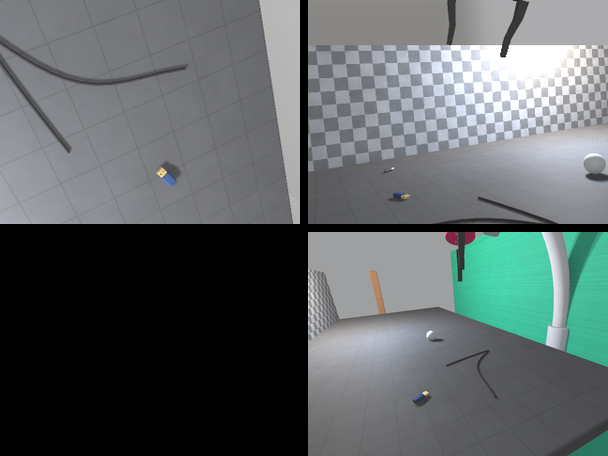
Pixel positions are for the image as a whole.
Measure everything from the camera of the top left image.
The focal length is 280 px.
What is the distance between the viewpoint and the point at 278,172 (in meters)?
0.515

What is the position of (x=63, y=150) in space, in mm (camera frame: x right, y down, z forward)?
(-115, 50, 360)

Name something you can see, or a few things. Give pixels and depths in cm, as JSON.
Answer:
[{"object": "plug", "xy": [166, 177], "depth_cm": 42.0}]

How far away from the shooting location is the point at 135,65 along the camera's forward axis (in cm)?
36.8

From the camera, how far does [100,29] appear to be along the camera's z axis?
1.115 ft

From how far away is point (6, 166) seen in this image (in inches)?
13.32

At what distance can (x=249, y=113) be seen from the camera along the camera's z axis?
1.501 ft

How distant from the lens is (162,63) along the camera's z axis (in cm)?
38.1

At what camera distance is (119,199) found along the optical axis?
41.0cm

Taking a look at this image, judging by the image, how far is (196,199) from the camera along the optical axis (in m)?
0.463
